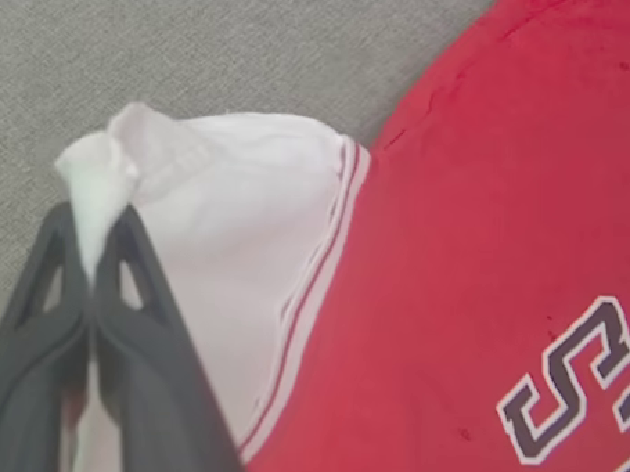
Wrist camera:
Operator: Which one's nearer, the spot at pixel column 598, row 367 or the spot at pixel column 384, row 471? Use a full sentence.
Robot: Between the spot at pixel column 384, row 471 and the spot at pixel column 598, row 367, the nearer to the camera turns out to be the spot at pixel column 384, row 471.
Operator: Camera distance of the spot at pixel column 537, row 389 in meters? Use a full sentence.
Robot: The camera sees the spot at pixel column 537, row 389 at a depth of 0.271 metres.
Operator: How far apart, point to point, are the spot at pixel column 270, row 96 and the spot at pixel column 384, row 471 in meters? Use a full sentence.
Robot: The segment joining the spot at pixel column 270, row 96 and the spot at pixel column 384, row 471 has a length of 0.151 metres.
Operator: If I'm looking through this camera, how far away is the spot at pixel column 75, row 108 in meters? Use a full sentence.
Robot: From where the picture was taken, the spot at pixel column 75, row 108 is about 0.271 metres away.
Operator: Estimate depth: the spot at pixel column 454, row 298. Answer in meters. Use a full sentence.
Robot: The distance between the lens and the spot at pixel column 454, row 298 is 0.276 metres.
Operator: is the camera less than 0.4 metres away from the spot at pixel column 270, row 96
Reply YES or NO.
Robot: YES
